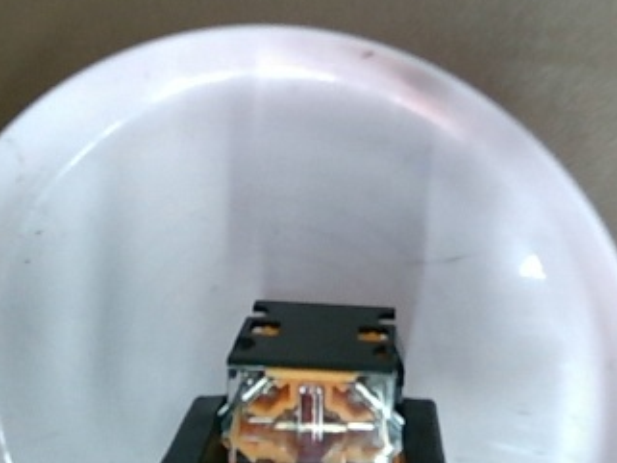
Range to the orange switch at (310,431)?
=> The z-distance from the camera to the orange switch at (310,431) is 0.149 metres.
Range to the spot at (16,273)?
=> The z-distance from the camera to the spot at (16,273) is 0.205 metres.
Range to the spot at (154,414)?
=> The z-distance from the camera to the spot at (154,414) is 0.205 metres.
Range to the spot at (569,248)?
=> The z-distance from the camera to the spot at (569,248) is 0.173 metres.
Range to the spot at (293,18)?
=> The z-distance from the camera to the spot at (293,18) is 0.187 metres.
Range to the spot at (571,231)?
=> The z-distance from the camera to the spot at (571,231) is 0.170 metres.
